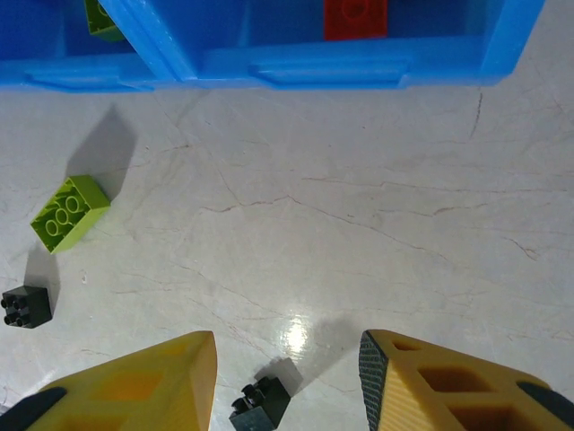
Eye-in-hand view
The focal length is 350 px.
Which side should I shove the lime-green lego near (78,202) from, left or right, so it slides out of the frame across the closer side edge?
Right.
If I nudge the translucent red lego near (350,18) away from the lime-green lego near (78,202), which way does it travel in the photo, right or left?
Right.
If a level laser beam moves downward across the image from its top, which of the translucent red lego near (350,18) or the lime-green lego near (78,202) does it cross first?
The translucent red lego.
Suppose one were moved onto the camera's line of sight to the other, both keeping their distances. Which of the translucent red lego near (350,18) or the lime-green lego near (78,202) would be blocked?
The lime-green lego.
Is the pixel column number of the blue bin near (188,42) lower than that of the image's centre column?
Yes.
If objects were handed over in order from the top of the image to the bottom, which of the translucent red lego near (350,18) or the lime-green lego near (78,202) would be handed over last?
The lime-green lego.
